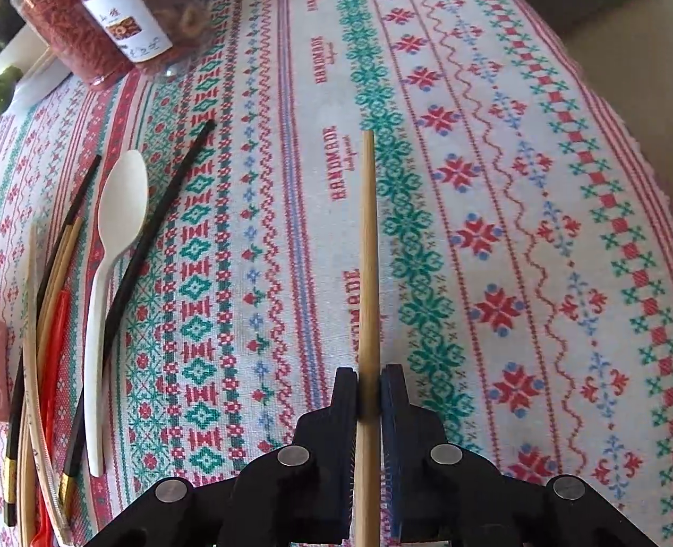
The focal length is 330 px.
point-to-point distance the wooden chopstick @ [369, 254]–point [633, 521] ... 157 mm
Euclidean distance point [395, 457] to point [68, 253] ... 219 mm
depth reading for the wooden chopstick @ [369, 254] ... 141 mm
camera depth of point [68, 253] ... 192 mm
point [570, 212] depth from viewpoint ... 142 mm
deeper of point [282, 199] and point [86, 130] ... point [86, 130]
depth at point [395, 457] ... 78 mm
